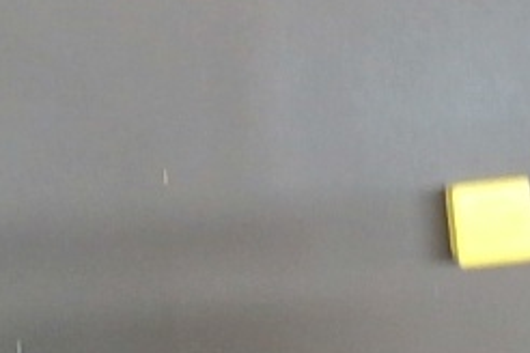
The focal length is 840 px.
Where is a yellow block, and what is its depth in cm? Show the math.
Pixel: (492, 222)
Endpoints: (486, 180), (496, 265)
Apparent span = √((496 − 486)² + (265 − 180)²) = 86 px
Physical span ≈ 5.4 cm
Distance from the camera = focal length × physical span ÷ apparent span = 840 × 5.4 ÷ 86 = 52.7 cm
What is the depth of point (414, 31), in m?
0.574
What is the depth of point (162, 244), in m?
0.569
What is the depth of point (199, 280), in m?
0.568
